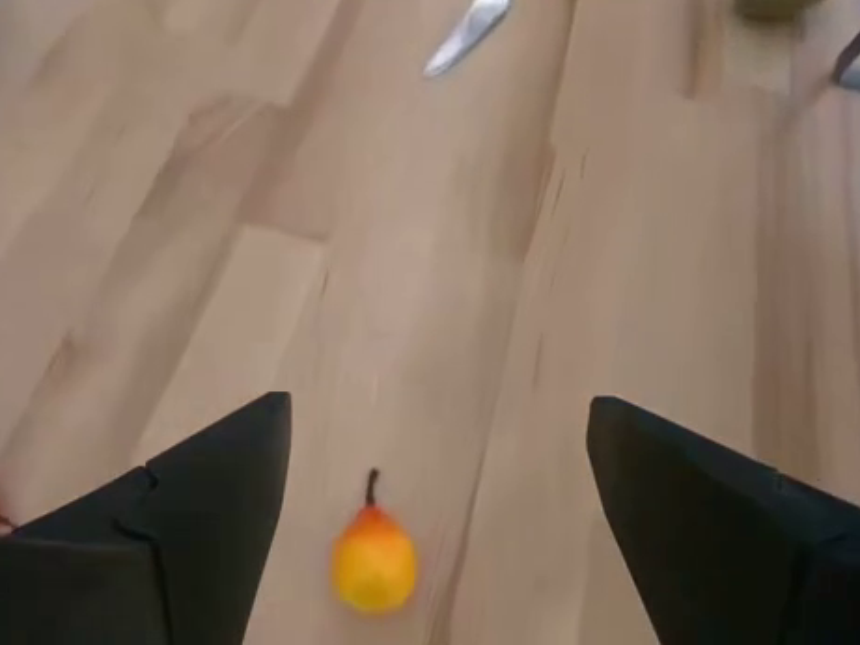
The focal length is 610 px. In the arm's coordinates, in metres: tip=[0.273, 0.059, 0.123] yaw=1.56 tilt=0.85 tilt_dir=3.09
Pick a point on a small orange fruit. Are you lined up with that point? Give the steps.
Small orange fruit: pixel (375, 550)
Going straight down, the gripper lands at: (404, 522)
Offset right in the picture: about -0.011 m
Offset up in the picture: about -0.010 m
Picture right, in the arm's axes = (cos(yaw), sin(yaw)) = (cos(1.56), sin(1.56)) = (0.011, 1.000)
Picture up, in the arm's axes = (-sin(yaw), cos(yaw)) = (-1.000, 0.011)
Move = offset right * picture right + offset up * picture up = -0.011 * (0.011, 1.000) + (-0.010) * (-1.000, 0.011) = (0.010, -0.011) m
New position = tip + move = (0.273, 0.059) + (0.010, -0.011) = (0.283, 0.048) m
Length of the move = sqrt(0.010^2 + (-0.011)^2) = 0.015 m
Lined up (within 0.02 m)? 0.015 < 0.02, so yes
